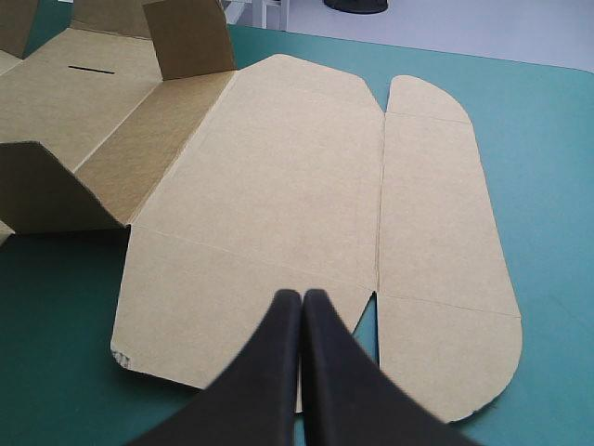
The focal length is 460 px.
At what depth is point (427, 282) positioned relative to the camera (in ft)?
1.141

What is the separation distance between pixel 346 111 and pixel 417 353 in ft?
1.039

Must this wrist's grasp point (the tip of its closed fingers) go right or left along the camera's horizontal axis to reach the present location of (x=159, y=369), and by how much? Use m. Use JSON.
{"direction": "left", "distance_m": 0.083}

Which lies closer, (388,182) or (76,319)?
(76,319)

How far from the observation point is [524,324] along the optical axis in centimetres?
32.5

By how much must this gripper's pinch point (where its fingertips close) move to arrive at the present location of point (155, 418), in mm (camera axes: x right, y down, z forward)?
(-79, 88, 134)

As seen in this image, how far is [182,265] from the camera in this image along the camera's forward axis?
33.9cm

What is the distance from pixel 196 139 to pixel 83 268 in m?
0.179

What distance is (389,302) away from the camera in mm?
330

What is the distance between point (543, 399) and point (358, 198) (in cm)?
20.6

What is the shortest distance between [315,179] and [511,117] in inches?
11.29

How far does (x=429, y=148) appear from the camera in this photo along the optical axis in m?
0.495

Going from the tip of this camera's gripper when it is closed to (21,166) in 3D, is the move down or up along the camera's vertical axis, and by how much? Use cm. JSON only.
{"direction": "up", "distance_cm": 5.3}

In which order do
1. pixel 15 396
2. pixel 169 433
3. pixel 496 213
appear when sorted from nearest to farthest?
pixel 169 433, pixel 15 396, pixel 496 213

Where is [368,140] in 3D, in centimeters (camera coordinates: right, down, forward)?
(7.8, -6.6, 49.6)

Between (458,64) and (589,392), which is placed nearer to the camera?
(589,392)

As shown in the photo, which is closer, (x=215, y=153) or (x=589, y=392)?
(x=589, y=392)

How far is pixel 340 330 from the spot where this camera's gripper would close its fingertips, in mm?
28

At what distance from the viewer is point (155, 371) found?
0.274 m

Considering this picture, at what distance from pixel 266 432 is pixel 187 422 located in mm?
11

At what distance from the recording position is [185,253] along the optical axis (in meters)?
0.348

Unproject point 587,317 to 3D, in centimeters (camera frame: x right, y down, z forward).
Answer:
(21.0, 8.4, 33.5)

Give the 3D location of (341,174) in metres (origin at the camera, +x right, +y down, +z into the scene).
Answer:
(0.044, -0.026, 0.445)

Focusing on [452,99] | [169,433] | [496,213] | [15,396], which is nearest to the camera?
[169,433]

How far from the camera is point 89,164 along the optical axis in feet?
1.380

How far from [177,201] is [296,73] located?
293 millimetres

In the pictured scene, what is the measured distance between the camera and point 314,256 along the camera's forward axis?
35.9 centimetres
